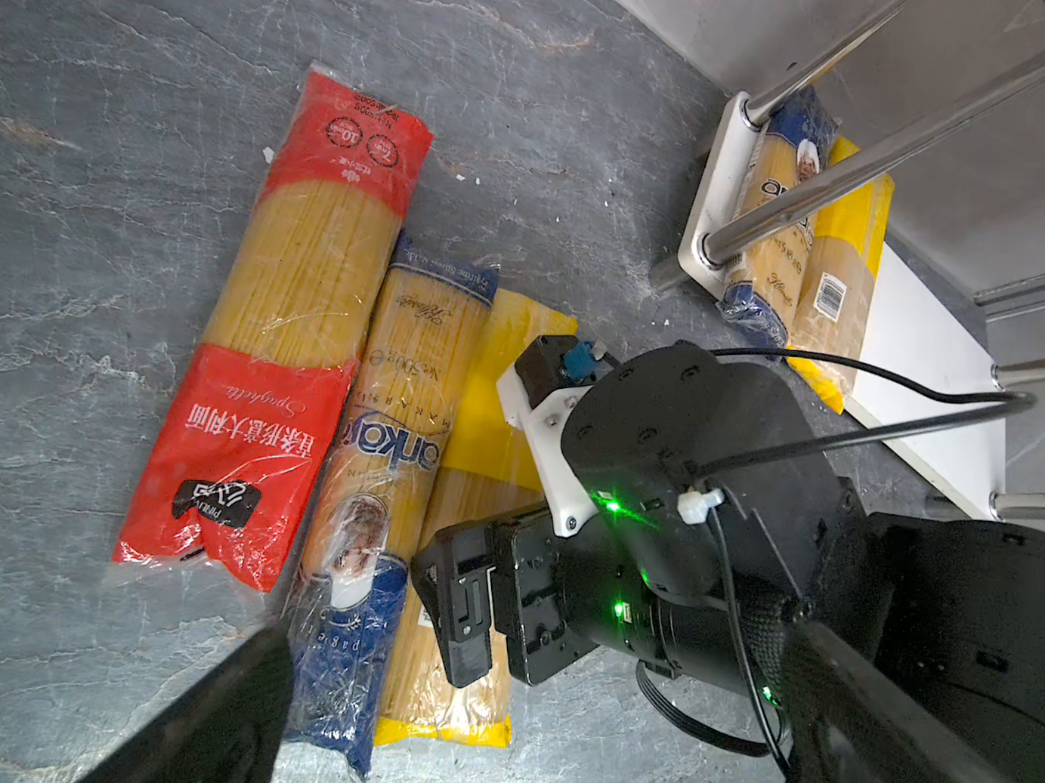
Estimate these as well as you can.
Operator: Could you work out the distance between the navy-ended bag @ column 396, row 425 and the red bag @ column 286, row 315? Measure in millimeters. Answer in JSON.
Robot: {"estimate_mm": 83}
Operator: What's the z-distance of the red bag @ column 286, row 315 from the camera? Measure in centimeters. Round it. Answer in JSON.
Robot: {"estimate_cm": 28}
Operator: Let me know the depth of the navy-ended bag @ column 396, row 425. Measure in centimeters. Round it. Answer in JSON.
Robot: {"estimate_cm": 30}
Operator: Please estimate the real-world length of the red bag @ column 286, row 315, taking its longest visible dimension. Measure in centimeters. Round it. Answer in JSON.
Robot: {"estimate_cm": 27}
